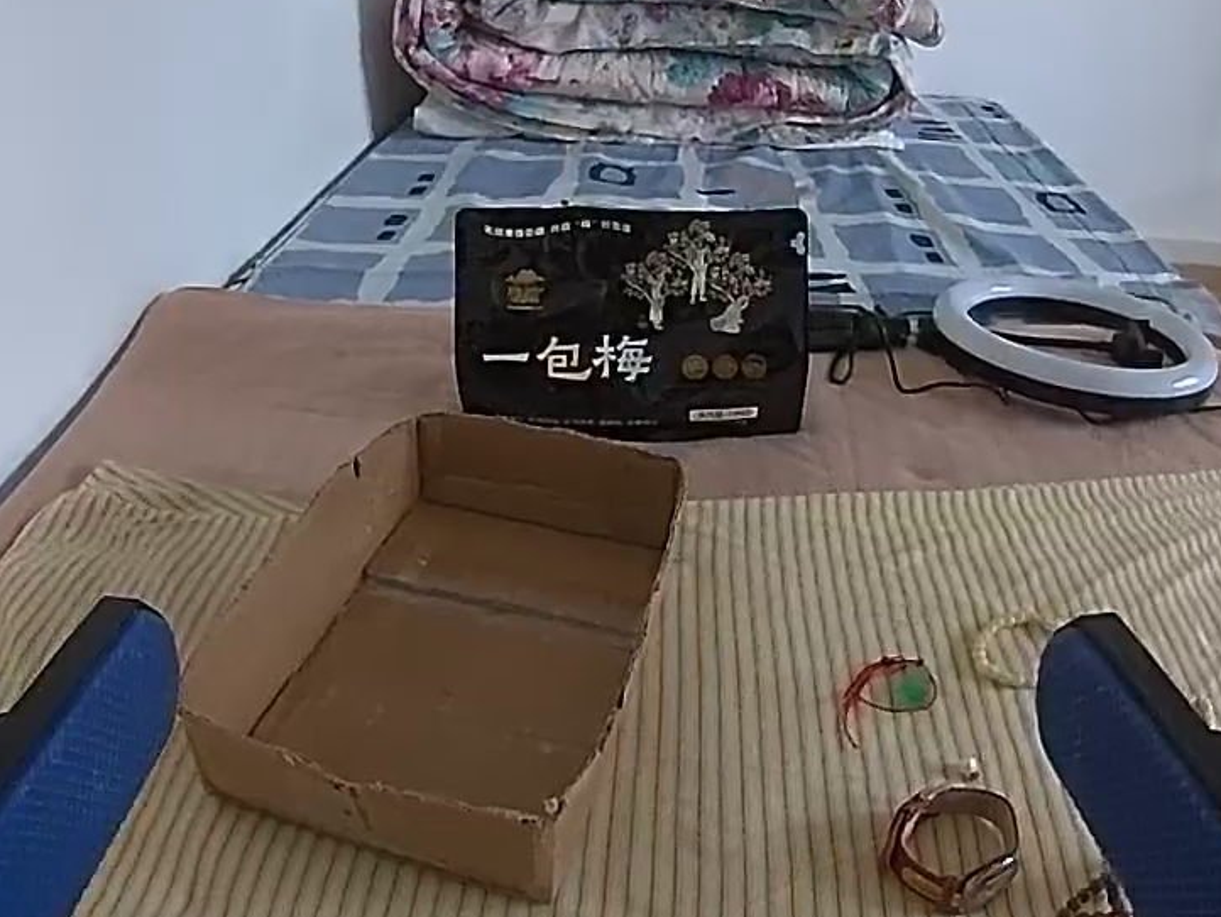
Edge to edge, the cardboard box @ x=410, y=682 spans eighteen centimetres.
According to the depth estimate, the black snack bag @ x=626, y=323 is sixty-nine centimetres from the camera.
